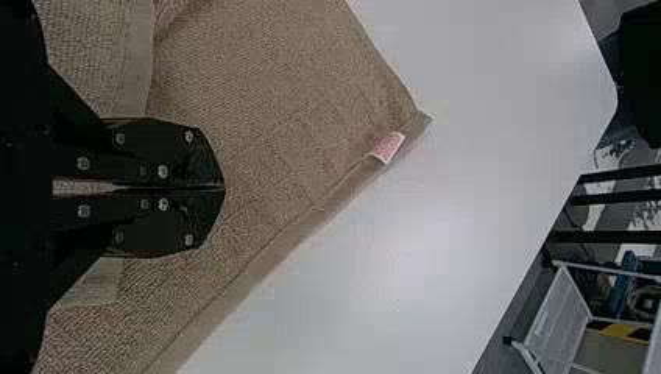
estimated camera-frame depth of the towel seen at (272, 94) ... 9.3 inches
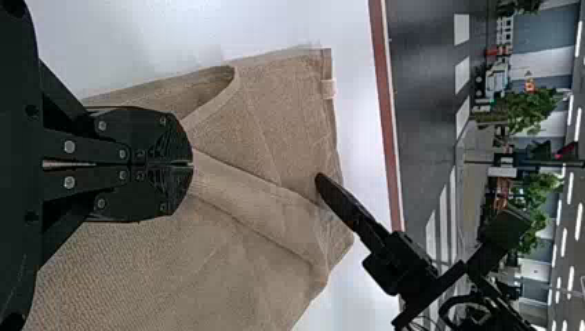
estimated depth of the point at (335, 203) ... 17.2 inches
